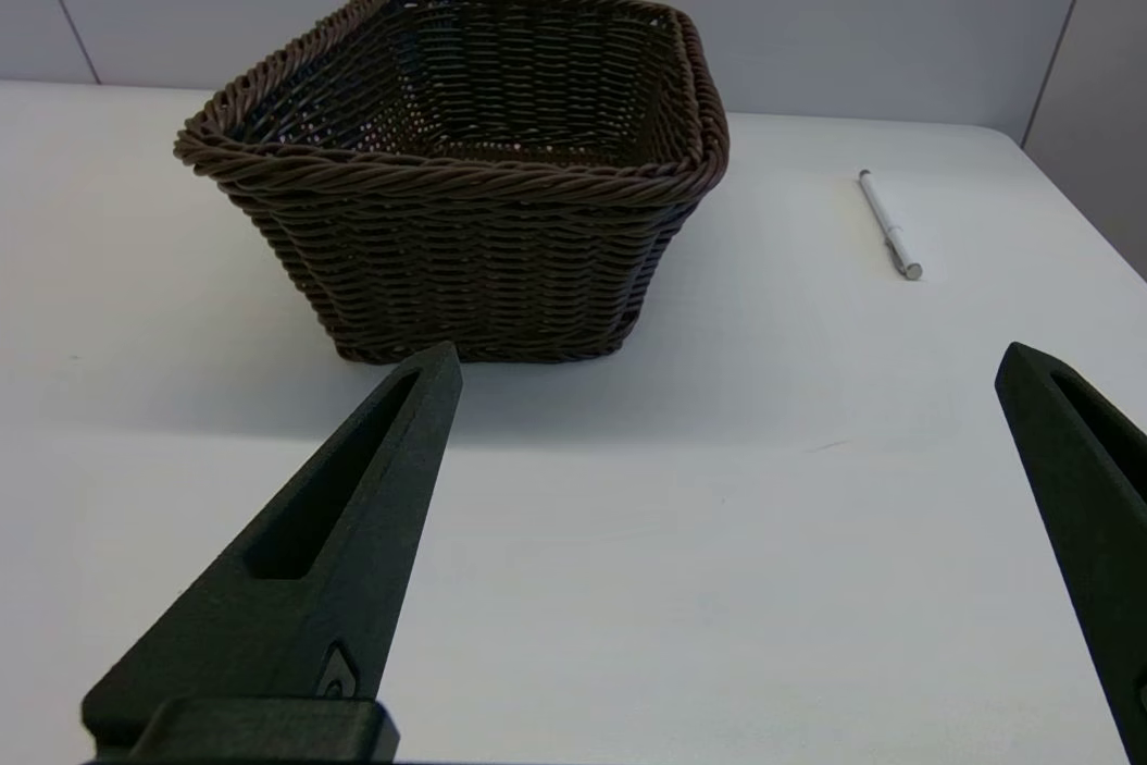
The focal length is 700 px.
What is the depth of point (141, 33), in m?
0.577
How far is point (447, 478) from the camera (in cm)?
27.4
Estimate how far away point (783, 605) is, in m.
0.233
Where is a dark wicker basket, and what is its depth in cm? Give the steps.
Location: (382, 164)
Edge pixels: (216, 181), (718, 181)
Span in pixels = 718 - 216 = 502 px
Actual span: about 17.6 cm
Depth = focal length * actual span / span in pixels = 700 * 17.6 / 502 = 24.5 cm
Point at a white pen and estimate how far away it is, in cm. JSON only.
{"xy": [908, 268], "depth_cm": 41.1}
